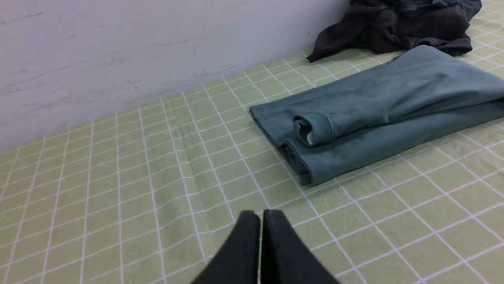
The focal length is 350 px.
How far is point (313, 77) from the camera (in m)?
0.722
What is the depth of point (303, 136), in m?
0.493
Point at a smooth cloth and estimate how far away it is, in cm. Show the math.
Location: (424, 96)
Edges: (277, 147), (487, 72)
Size in pixels = √((487 - 277)² + (147 - 72)²) = 223 px
Physical size ≈ 32.7 cm
Distance = focal length · physical size / size in pixels = 350 · 32.7 / 223 = 51.3 cm
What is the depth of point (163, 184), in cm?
53.3
